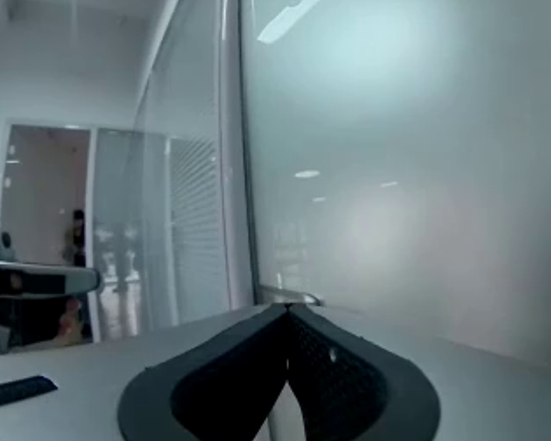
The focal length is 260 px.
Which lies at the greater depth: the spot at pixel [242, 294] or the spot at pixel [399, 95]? The spot at pixel [242, 294], it's more distant.
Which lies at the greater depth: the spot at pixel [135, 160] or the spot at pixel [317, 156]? The spot at pixel [135, 160], it's more distant.
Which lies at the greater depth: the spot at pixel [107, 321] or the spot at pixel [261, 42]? The spot at pixel [107, 321], it's more distant.
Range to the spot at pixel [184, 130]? The depth is 82.2 cm.
